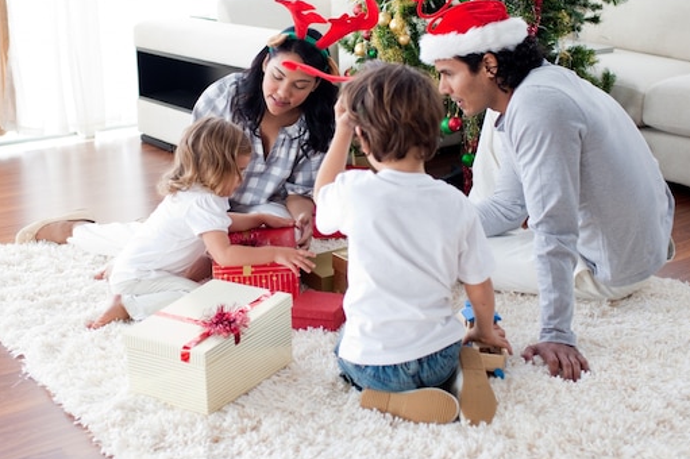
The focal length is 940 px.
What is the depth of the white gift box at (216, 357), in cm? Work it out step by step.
Endpoints: (130, 389), (292, 298)
Real size ~ 40.4 cm
Apparent size = sqrt((292 - 130)**2 + (389 - 298)**2) = 186 px
Distance = focal length * real size / apparent size = 940 * 40.4 / 186 = 204.2 cm
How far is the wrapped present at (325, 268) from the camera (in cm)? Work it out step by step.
Endpoints: (341, 247), (341, 293)
Real size ~ 12.8 cm
Apparent size = 293 - 247 = 46 px
Distance = focal length * real size / apparent size = 940 * 12.8 / 46 = 261.6 cm
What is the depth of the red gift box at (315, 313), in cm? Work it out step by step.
Endpoints: (291, 312), (344, 312)
Real size ~ 13.5 cm
Apparent size = 344 - 291 = 53 px
Distance = focal length * real size / apparent size = 940 * 13.5 / 53 = 239.4 cm
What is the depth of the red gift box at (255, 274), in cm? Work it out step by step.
Endpoints: (212, 274), (299, 274)
Real size ~ 23.2 cm
Apparent size = 299 - 212 = 87 px
Distance = focal length * real size / apparent size = 940 * 23.2 / 87 = 250.7 cm
